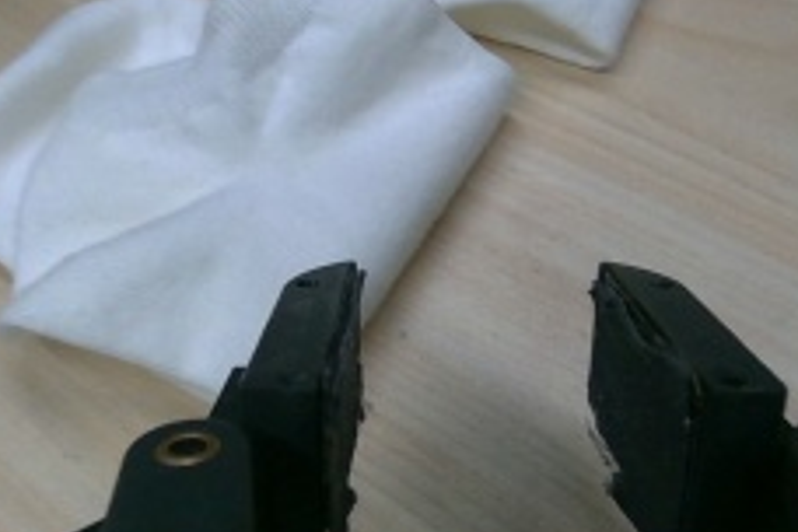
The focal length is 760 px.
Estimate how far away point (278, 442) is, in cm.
7.0
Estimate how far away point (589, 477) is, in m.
0.117
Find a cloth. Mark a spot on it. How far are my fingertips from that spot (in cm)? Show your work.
Where the fingertips would meet: pixel (471, 320), depth ≈ 11.2 cm
Cloth: pixel (218, 145), depth ≈ 13.7 cm
Forward = object depth - fingertip depth = 13.7 - 11.2 = 2.5 cm
Right of the fingertips ≈ -4.4 cm
Down from the fingertips ≈ -3.0 cm
Distance = √(forward² + right² + down²) = √(2.5² + (-4.4)² + (-3.0)²) = 5.9 cm
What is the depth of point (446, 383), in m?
0.127
